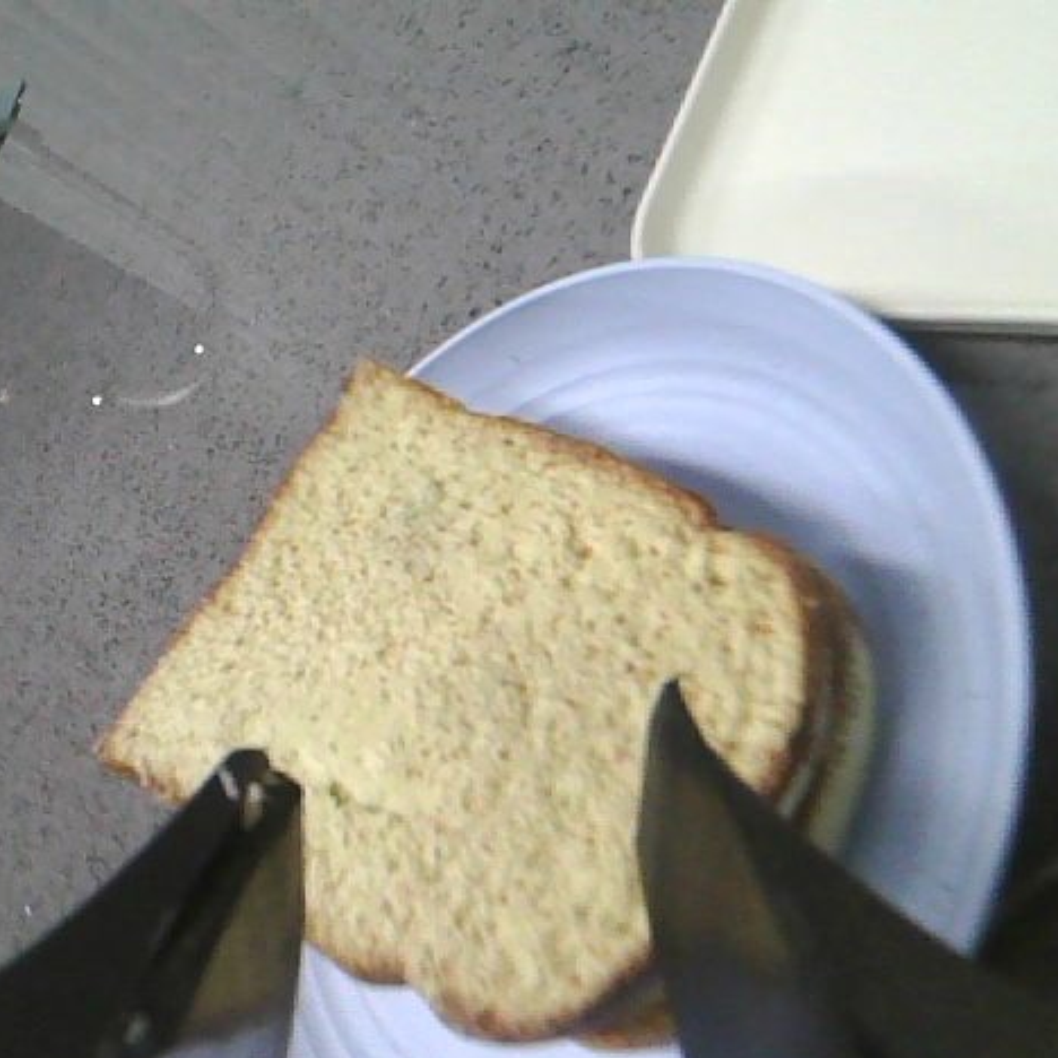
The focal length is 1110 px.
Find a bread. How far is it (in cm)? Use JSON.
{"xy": [444, 631], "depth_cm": 21.8}
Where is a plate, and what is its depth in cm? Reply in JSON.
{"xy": [735, 378], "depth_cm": 23.9}
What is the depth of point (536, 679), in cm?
20.5
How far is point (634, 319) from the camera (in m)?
0.254
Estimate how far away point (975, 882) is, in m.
0.167
